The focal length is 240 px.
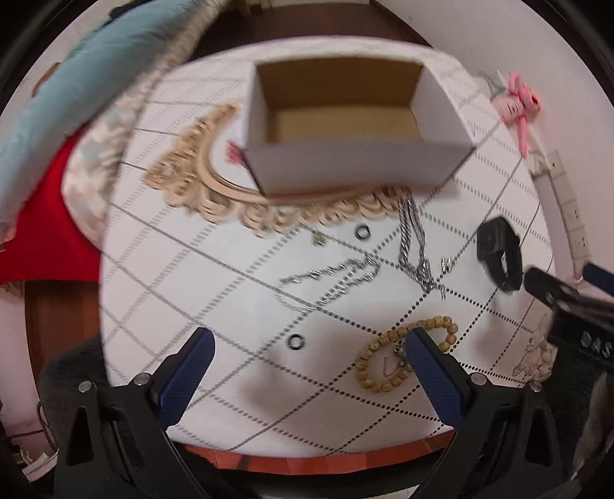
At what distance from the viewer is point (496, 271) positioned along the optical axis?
6.69 inches

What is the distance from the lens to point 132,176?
0.224 meters

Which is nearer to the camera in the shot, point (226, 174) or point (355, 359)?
point (355, 359)

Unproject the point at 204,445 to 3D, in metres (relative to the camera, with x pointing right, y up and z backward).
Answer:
(-0.104, -0.184, -0.163)

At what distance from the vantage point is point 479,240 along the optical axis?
0.185 m

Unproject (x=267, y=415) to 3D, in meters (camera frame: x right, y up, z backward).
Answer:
(-0.036, -0.134, -0.170)

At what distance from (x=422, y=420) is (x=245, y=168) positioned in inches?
11.65

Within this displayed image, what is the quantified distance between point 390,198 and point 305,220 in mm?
80

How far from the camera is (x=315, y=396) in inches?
6.79

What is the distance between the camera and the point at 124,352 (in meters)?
0.183

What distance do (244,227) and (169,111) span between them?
239 millimetres

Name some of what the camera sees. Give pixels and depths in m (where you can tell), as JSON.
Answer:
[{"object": "black watch", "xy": [499, 253], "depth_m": 0.162}, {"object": "thin silver necklace", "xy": [330, 280]}, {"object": "wooden bead bracelet", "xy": [387, 382]}, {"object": "empty white cardboard box", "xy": [357, 169], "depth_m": 0.167}, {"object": "teal quilt", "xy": [85, 77]}]

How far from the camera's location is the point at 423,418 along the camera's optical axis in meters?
0.162

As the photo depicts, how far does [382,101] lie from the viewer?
21.4 cm

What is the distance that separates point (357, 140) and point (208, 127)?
0.644 ft

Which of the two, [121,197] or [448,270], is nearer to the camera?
[448,270]

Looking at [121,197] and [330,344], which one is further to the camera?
[121,197]

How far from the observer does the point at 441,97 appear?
6.12 inches
